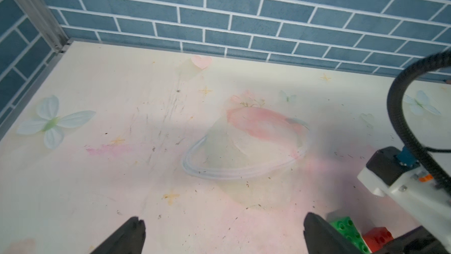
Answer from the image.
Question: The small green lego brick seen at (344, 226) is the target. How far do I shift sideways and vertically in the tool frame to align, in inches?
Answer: The gripper should go 7.1 inches to the right and 6.1 inches down.

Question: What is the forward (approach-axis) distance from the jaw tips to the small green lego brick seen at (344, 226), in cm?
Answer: About 9.7 centimeters along the axis.

